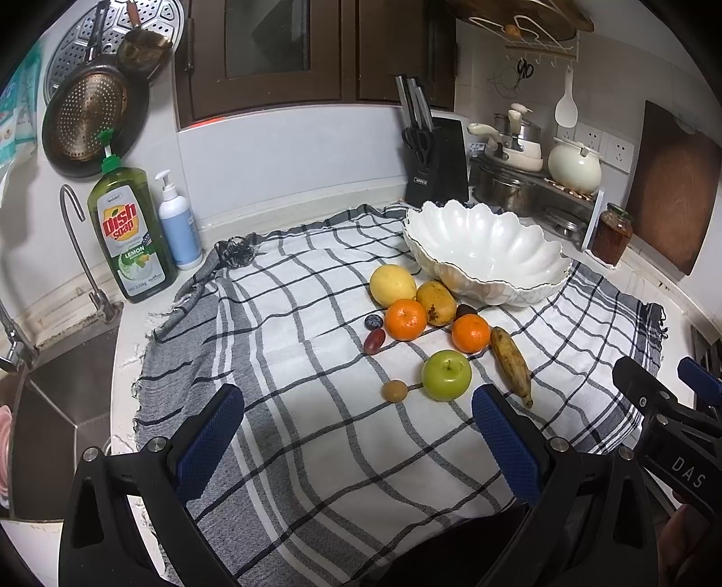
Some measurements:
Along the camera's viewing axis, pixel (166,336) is 0.32 m out.
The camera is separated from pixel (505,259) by 0.46 m.
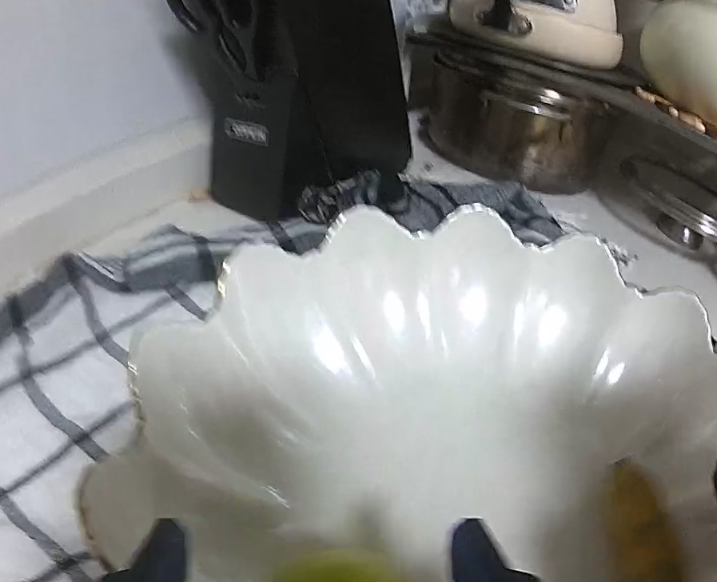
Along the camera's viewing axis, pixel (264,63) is 0.30 m out.
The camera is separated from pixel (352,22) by 0.31 m.
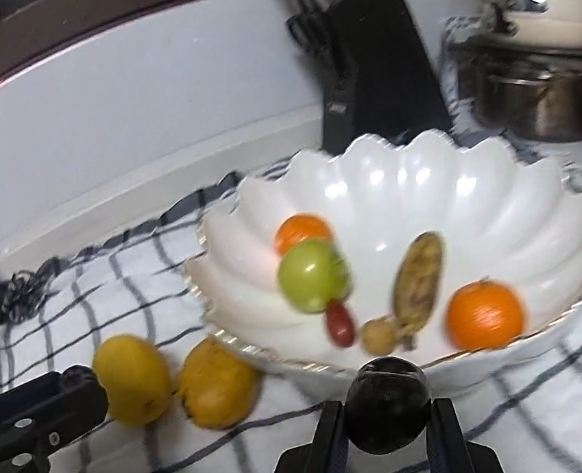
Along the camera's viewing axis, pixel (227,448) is 0.22 m out.
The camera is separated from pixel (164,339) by 0.32 m.
